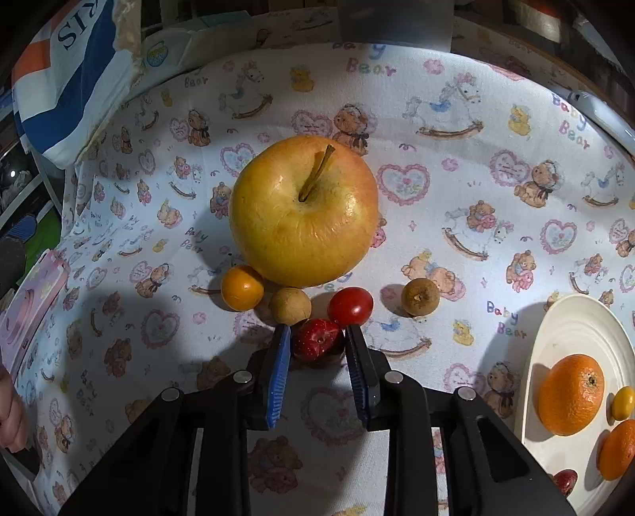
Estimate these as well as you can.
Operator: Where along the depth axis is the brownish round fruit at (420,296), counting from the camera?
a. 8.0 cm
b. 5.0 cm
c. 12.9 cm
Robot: c
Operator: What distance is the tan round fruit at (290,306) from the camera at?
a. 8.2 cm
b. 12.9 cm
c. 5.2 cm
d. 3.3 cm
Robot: b
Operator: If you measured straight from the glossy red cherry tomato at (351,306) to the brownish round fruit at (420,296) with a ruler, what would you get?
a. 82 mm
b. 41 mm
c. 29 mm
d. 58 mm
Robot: b
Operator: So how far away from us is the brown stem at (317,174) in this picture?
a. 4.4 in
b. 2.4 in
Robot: a
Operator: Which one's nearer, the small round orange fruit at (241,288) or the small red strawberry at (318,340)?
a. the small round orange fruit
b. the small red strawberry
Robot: b
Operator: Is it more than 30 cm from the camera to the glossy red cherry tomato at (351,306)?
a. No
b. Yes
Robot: a
